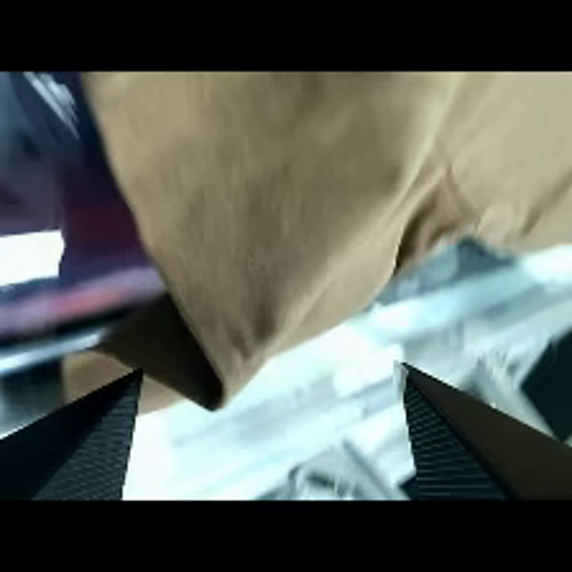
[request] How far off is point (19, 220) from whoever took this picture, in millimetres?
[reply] About 195 mm.
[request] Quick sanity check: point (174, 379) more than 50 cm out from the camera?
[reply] No.
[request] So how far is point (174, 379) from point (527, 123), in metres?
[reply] About 0.236 m.
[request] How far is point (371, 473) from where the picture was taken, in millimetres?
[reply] About 395 mm.
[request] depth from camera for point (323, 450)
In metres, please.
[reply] About 0.417 m.
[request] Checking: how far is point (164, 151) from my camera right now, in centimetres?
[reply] About 20.7 cm.
